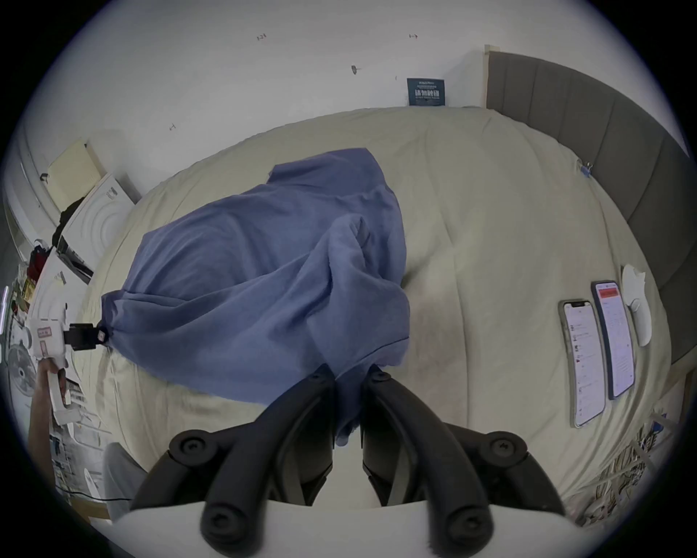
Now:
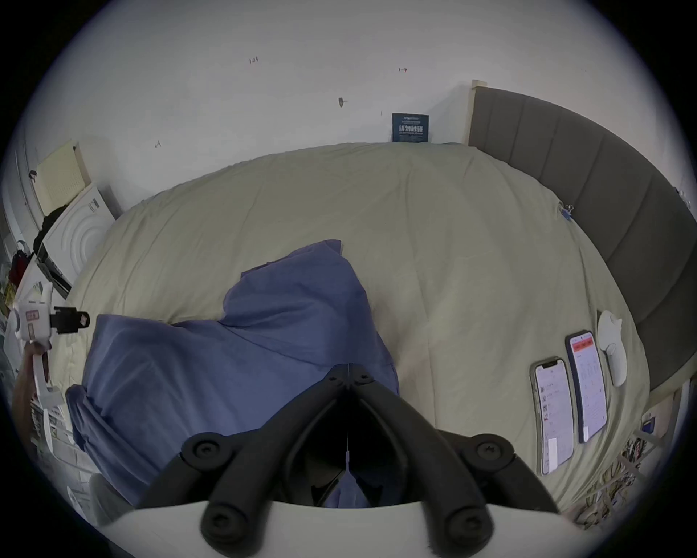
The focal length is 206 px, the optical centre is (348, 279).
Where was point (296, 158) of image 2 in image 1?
[314, 124]
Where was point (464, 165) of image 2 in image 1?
[481, 124]
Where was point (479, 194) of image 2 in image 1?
[497, 147]
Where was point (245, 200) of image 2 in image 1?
[266, 161]
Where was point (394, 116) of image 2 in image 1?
[409, 81]
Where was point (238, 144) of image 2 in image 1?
[254, 117]
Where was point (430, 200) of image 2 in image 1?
[449, 150]
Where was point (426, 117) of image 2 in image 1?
[441, 81]
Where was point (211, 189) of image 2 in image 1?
[231, 158]
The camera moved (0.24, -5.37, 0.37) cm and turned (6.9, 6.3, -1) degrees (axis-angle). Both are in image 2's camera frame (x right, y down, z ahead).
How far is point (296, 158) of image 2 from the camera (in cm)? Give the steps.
In image 1: (314, 124)
Lens distortion: too large to triangulate
Depth by eye: about 63.3 cm
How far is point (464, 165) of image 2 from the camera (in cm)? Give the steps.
In image 1: (481, 124)
Lens distortion: too large to triangulate
Depth by eye: about 48.9 cm
